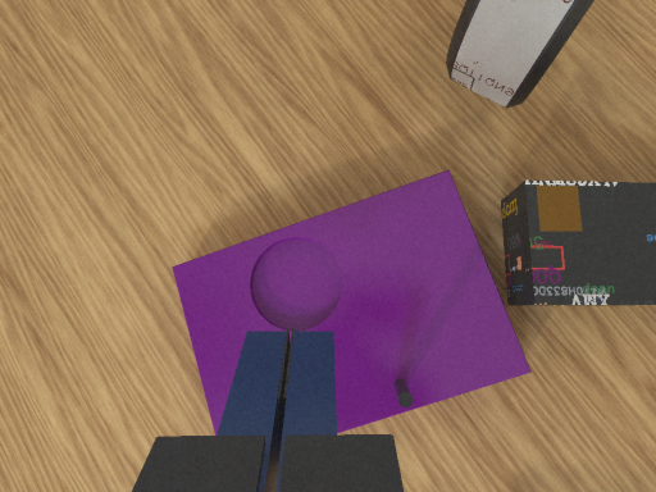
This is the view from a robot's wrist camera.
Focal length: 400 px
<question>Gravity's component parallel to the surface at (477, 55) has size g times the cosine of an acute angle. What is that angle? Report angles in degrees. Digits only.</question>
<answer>11</answer>
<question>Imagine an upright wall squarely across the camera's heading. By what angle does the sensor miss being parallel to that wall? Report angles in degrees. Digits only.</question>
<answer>79</answer>
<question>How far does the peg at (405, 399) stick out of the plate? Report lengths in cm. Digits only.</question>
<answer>3</answer>
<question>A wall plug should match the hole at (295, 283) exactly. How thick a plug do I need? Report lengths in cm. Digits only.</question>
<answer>4</answer>
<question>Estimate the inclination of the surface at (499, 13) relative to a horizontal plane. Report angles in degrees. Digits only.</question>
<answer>58</answer>
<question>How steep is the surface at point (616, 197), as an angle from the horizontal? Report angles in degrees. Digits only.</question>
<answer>10</answer>
